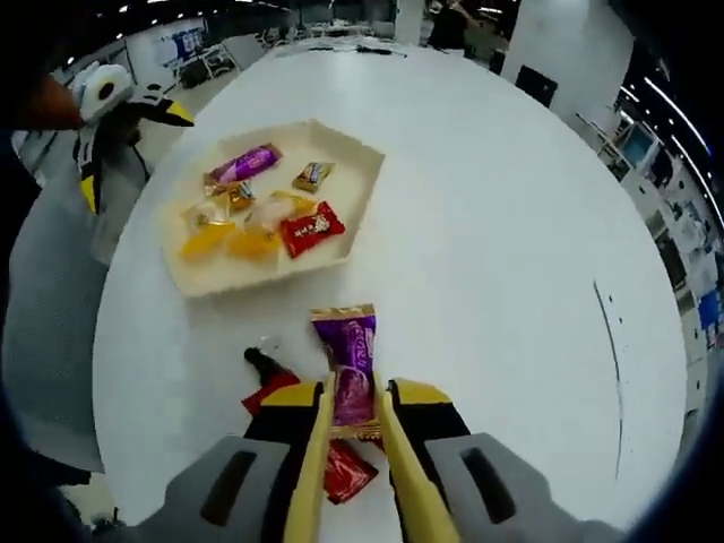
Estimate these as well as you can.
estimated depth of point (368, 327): 14.4 cm
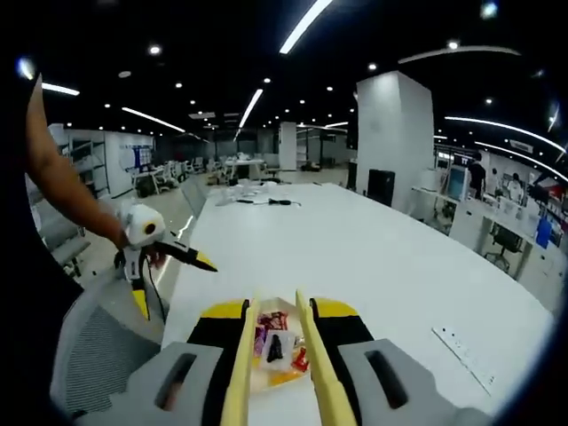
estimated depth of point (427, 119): 205.2 cm
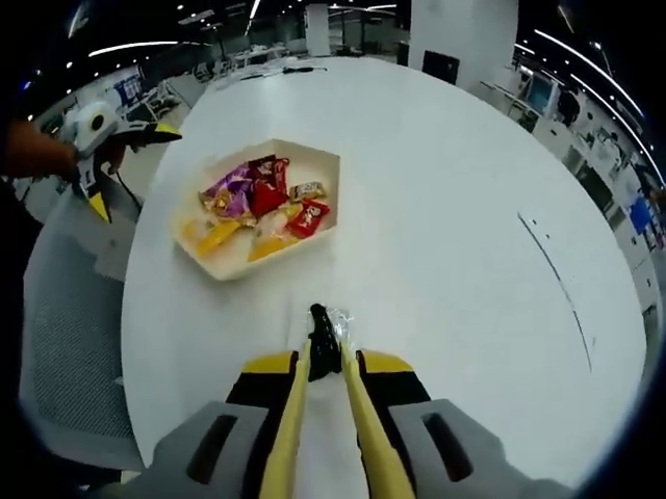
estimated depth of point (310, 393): 14.9 cm
